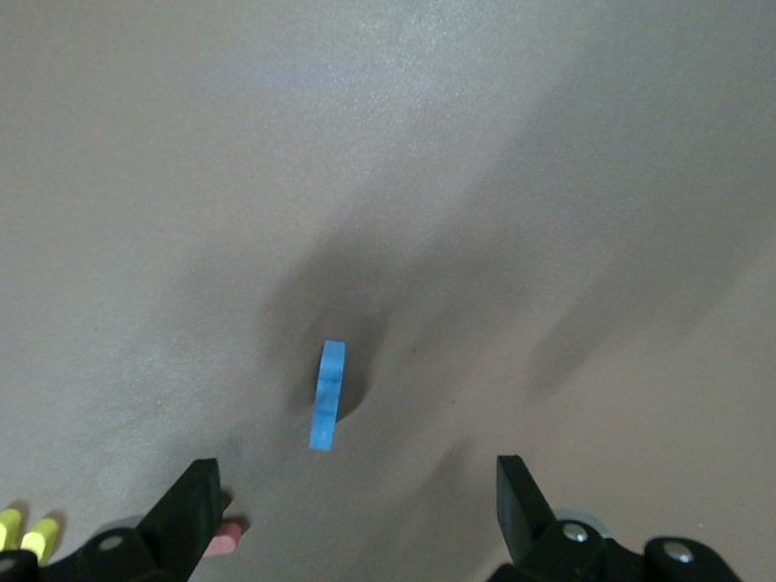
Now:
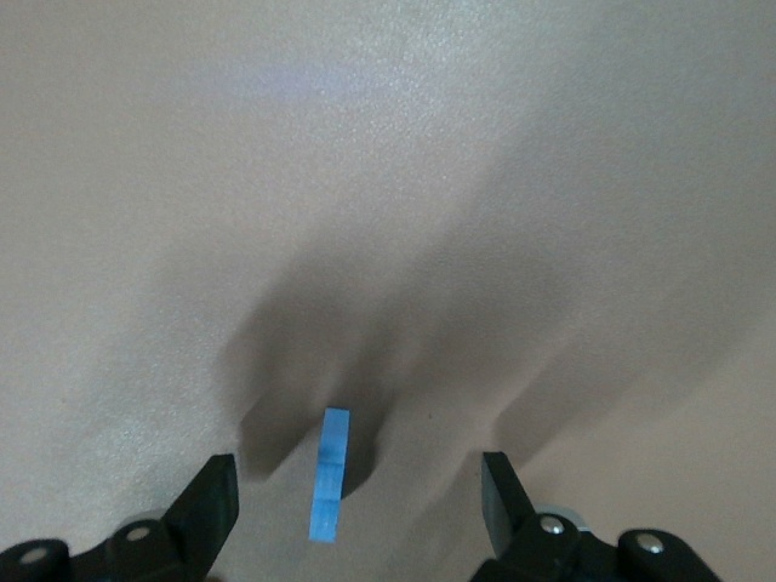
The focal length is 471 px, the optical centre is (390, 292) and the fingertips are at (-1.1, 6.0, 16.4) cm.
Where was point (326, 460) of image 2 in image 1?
[325, 377]
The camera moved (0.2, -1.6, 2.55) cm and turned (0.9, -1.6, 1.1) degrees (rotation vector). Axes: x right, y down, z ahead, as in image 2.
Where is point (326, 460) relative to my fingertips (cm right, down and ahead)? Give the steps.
In image 1: (325, 377)
Lens distortion: small
Without the rotation = (325, 377) rotated by (-0.9, 1.6, -1.1) degrees = (340, 385)
Shift in y = 385 - 460 = -75 px
Pixels from centre = 385 - 292 = 93 px
Depth = (focal length × move down - pixels from centre × move ahead) / shift = (471 × (-1.6) - 93 × 2.55) / (-75) = (-753.6 - 237.15) / (-75) = -990.75 / (-75) = 13.2 cm
Right of the camera = (x - centre x) × depth / focal length = (326 - 390) × 13.2 / 471 = -1.8 cm
Down from the camera = (y - centre y) × depth / focal length = (460 - 292) × 13.2 / 471 = 4.7 cm
Offset = (right, down, depth) - fingertips = (-1.8, 4.7, 13.2) - (-1.1, 6.0, 16.4) = (-0.7, -1.3, -3.2) cm
Between the fingers? maybe
